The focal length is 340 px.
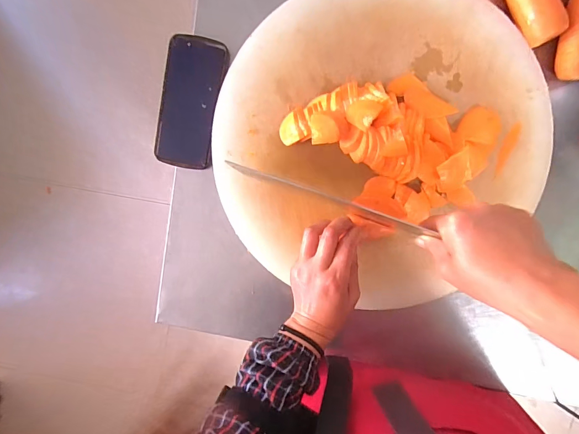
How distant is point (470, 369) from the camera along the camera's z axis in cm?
48.2

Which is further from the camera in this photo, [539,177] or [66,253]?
[66,253]

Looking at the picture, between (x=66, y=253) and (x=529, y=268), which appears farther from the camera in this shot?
(x=66, y=253)

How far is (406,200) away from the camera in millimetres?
424

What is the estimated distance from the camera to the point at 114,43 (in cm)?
131.9

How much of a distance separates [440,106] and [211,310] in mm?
412

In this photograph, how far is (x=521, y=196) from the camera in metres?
0.426

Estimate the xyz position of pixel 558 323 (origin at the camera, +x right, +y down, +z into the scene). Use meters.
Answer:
(0.187, 0.075, 0.239)

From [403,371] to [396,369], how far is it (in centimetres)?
1.0

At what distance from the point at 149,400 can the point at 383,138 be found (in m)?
1.470

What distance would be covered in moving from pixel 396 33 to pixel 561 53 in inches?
7.78

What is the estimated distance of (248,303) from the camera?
49.4 cm

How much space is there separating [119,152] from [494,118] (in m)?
1.404

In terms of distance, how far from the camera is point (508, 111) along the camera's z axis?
414 mm

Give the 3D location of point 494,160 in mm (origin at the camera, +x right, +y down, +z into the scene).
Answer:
(254, -69, 424)

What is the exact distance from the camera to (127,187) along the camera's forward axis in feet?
4.778

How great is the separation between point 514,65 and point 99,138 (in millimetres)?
1476

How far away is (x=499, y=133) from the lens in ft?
1.364

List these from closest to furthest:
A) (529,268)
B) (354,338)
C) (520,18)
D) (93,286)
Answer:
(529,268)
(520,18)
(354,338)
(93,286)

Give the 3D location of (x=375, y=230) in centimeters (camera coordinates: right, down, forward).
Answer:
(10.2, 1.6, 40.8)

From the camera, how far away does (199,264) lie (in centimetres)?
49.5

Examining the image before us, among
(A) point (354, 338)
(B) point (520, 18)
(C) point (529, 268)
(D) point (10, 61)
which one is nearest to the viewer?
(C) point (529, 268)

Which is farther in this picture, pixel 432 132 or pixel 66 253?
pixel 66 253
